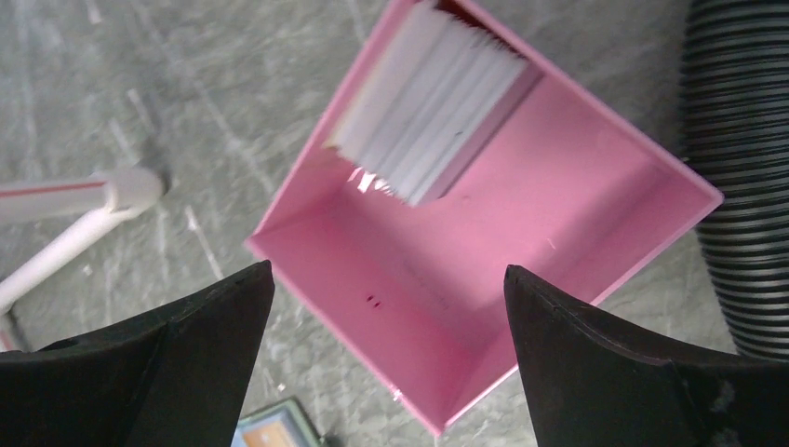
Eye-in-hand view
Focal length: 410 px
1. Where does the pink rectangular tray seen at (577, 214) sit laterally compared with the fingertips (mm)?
105mm right, roughly.
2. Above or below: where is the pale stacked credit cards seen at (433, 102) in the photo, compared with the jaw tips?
The pale stacked credit cards seen at (433, 102) appears above the jaw tips in the photo.
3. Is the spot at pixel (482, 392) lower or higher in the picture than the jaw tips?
In the picture, the spot at pixel (482, 392) appears lower than the jaw tips.
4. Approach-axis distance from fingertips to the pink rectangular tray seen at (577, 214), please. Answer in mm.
About 69mm.
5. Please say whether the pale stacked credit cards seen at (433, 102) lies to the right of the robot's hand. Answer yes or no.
Yes.
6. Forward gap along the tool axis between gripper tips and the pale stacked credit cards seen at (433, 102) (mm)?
The pale stacked credit cards seen at (433, 102) are 81mm ahead.
